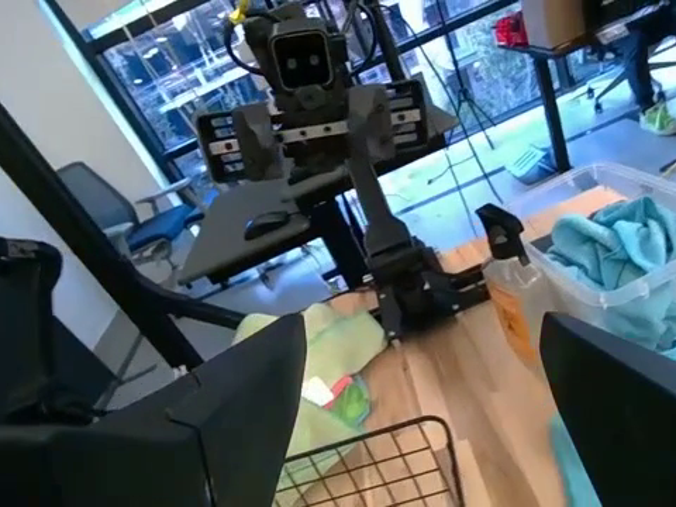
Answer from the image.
For the spot at pixel (x=124, y=88) versus the spot at pixel (x=392, y=454), closer to the camera is the spot at pixel (x=392, y=454).
From where the picture was taken, the spot at pixel (x=311, y=261) is about 317 cm away.
In the real scene, the spot at pixel (x=311, y=261) and the spot at pixel (x=664, y=400) are separated by 311 cm, point to point.
